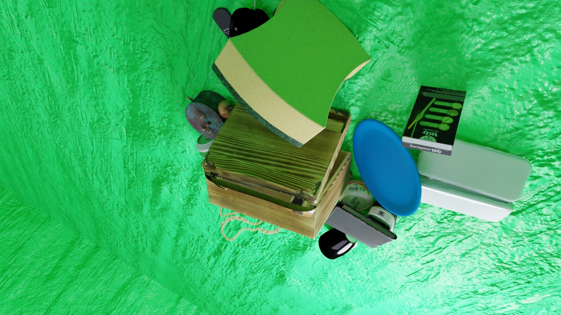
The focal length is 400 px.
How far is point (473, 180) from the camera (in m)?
0.782
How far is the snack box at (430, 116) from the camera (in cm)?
71.2
